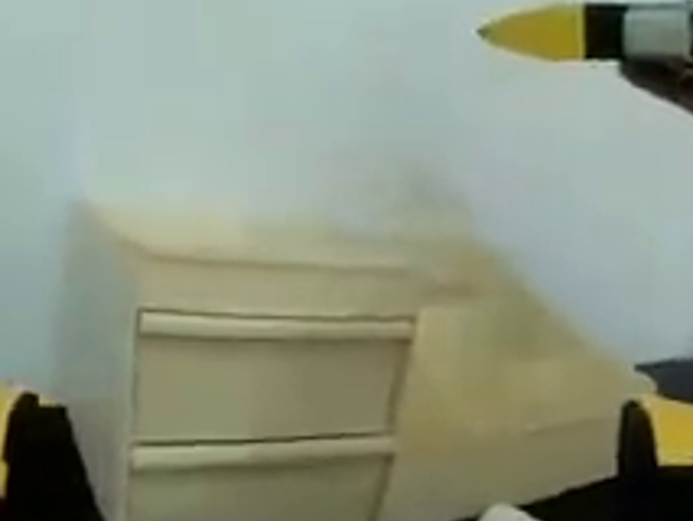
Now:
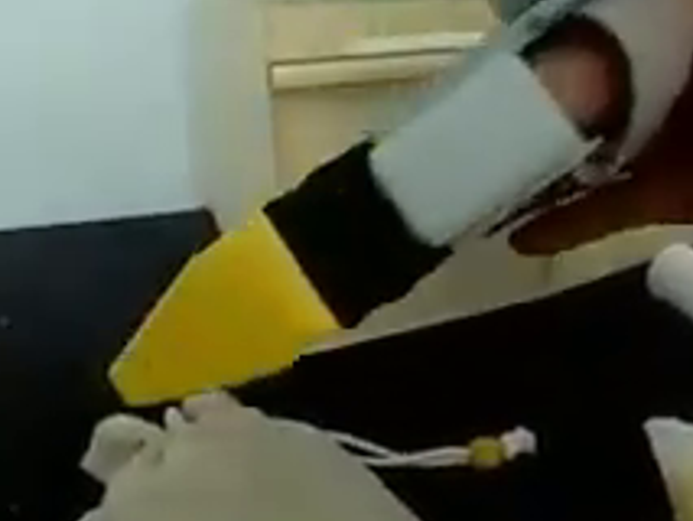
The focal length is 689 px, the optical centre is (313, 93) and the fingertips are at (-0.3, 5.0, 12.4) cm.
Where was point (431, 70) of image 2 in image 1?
[288, 335]
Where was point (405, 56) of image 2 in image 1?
[265, 321]
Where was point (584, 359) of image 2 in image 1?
out of view
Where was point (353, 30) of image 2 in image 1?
[220, 293]
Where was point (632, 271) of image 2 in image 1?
out of view
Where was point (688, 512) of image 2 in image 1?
out of view
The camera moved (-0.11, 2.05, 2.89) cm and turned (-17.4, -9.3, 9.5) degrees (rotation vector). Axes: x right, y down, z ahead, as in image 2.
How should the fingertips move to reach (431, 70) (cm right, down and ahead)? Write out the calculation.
In image 1: (288, 335)
Lens distortion: too large to triangulate
Depth ~ 26.6 cm
Right of the camera = (x - centre x) * depth / focal length = (431 - 313) * 26.6 / 689 = 4.6 cm
Down from the camera = (y - centre y) * depth / focal length = (70 - 93) * 26.6 / 689 = -0.9 cm
From the fingertips = (right, down, depth) - fingertips = (4.6, -0.9, 26.6) - (-0.3, 5.0, 12.4) = (4.9, -5.9, 14.2) cm
Between the fingers? no
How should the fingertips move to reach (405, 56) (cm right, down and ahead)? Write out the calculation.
In image 1: (265, 321)
Lens distortion: too large to triangulate
Depth ~ 26.2 cm
Right of the camera = (x - centre x) * depth / focal length = (405 - 313) * 26.2 / 689 = 3.5 cm
Down from the camera = (y - centre y) * depth / focal length = (56 - 93) * 26.2 / 689 = -1.4 cm
From the fingertips = (right, down, depth) - fingertips = (3.5, -1.4, 26.2) - (-0.3, 5.0, 12.4) = (3.8, -6.4, 13.8) cm
Between the fingers? no
